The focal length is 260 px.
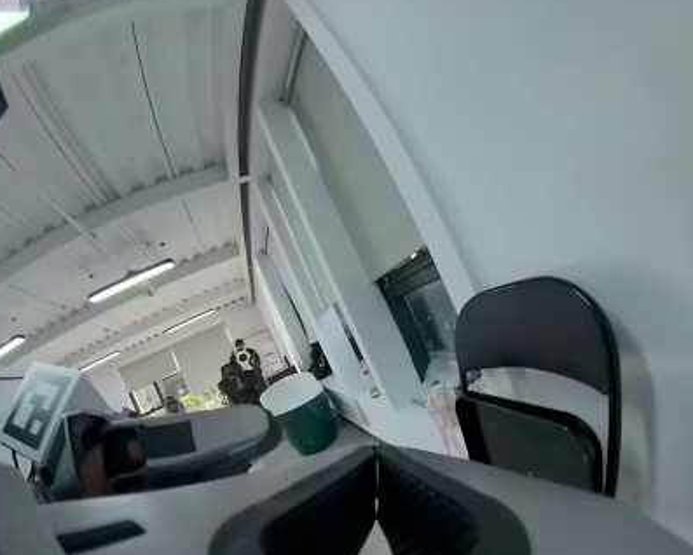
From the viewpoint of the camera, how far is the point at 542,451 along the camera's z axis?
1.306 ft

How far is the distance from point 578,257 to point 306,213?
1354 mm

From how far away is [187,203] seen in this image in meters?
2.749

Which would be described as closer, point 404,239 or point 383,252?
point 404,239

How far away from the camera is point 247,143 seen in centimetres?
219.9

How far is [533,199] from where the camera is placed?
17.58 inches

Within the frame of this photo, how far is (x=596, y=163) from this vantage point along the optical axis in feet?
1.036

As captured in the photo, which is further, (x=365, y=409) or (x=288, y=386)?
(x=288, y=386)

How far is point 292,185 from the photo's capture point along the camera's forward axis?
1560 mm

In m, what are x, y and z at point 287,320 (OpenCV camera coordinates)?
(-0.912, 0.638, 3.974)

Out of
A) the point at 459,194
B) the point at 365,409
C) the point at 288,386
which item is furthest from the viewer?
the point at 288,386

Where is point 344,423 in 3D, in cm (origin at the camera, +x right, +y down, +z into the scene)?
(-4.4, 157.8, 260.4)

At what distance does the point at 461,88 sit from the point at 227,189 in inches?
114.27

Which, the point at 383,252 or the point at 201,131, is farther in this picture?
the point at 201,131

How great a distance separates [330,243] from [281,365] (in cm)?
382.1

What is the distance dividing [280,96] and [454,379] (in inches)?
82.23

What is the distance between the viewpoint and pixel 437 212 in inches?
26.40

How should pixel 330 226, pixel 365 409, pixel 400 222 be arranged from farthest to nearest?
pixel 365 409 → pixel 330 226 → pixel 400 222

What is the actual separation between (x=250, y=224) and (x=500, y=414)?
140.10 inches

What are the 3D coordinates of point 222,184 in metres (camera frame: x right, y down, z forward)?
(-1.214, -0.931, 2.492)

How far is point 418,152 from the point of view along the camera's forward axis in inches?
27.14

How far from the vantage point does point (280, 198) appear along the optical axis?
2419 mm

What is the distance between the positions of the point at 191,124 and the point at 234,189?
0.849 meters
